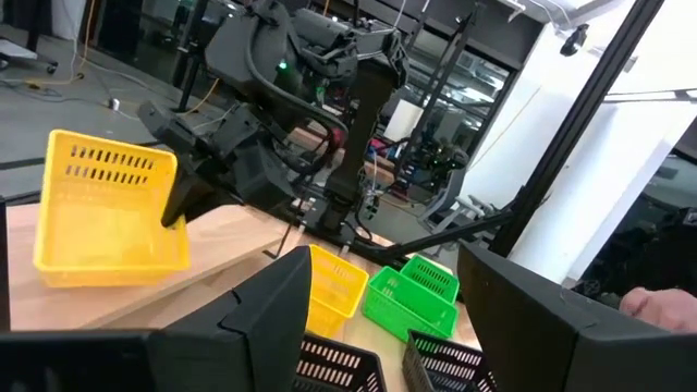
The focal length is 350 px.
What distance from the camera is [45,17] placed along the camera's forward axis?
3525mm

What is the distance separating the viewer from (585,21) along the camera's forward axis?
3407 millimetres

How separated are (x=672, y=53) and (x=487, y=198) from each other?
1926 millimetres

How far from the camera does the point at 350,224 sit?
2.687 feet

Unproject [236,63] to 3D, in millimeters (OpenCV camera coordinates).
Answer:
(-92, -109, 282)

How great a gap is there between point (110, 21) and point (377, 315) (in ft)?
16.433

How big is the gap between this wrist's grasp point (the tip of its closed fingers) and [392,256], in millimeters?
718

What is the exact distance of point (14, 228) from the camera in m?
0.358

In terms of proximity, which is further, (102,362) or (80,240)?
(80,240)

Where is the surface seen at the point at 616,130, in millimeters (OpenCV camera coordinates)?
(2500, -656, 3294)

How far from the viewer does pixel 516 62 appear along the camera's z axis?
3787 mm

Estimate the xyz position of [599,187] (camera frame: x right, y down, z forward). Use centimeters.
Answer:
(237.4, -11.3, 335.3)

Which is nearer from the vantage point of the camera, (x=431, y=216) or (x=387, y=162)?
(x=387, y=162)

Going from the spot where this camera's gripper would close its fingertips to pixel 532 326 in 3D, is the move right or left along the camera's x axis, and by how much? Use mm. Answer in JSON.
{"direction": "right", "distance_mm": 26}

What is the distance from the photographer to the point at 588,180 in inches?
134.11

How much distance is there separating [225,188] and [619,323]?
348 mm

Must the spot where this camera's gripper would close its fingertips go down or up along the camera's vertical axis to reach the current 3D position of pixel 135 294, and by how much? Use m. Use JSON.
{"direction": "down", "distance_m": 0.076}

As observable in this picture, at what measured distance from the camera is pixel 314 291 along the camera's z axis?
1.944ft

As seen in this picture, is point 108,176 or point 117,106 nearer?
point 108,176

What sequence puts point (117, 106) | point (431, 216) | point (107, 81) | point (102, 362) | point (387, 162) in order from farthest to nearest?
point (107, 81)
point (117, 106)
point (431, 216)
point (387, 162)
point (102, 362)

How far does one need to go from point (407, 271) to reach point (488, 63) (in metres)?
3.737

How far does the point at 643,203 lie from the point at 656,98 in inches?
44.51

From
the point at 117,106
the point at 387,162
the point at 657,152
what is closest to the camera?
the point at 387,162

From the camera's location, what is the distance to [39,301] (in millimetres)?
296

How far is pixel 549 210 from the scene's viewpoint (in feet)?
11.750

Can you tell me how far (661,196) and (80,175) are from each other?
4797 mm

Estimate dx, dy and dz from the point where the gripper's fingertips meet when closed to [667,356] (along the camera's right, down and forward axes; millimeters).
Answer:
(29, 0, -67)
